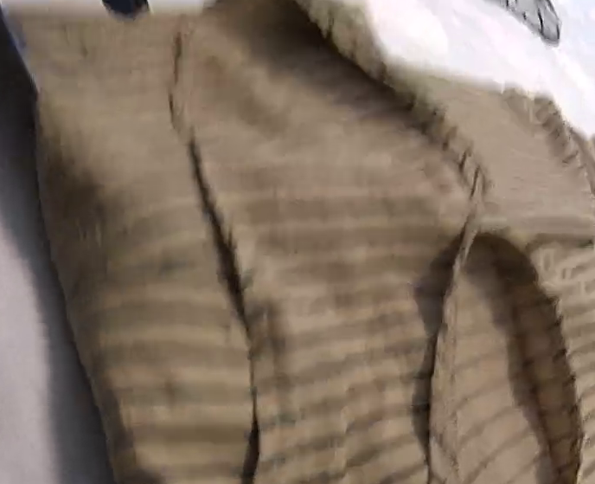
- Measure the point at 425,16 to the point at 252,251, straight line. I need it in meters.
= 0.385
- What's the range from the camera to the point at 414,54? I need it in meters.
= 0.473
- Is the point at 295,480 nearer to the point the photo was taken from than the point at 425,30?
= yes
